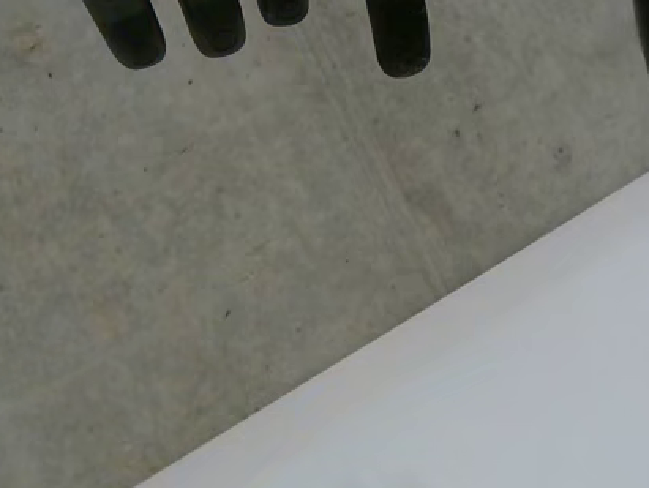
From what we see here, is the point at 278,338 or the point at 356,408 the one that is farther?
the point at 278,338

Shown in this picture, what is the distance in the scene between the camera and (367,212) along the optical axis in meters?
0.660

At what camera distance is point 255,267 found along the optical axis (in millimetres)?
637

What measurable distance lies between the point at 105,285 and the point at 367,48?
0.356m

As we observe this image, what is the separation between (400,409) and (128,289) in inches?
11.41

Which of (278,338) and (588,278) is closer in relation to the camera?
(588,278)

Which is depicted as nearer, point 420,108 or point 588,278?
point 588,278

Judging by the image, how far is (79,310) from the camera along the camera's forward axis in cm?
60.5

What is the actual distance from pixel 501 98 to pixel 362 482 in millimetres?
466

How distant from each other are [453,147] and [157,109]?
0.313 m

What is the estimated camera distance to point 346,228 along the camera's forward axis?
65.5cm

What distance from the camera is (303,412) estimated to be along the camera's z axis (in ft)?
1.874

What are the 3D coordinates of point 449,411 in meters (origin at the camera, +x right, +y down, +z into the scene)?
(0.088, 0.118, 0.435)

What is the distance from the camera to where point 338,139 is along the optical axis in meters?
0.653

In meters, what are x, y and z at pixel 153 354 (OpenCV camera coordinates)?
(-0.160, 0.105, 0.618)

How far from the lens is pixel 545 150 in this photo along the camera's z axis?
2.309 ft

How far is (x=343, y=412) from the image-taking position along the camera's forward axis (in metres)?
0.526

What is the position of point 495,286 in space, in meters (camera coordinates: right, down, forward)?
(0.175, 0.044, 0.624)

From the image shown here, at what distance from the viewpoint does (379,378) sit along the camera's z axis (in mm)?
555

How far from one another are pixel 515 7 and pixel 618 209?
0.264 m

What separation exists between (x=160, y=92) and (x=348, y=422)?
0.359 m
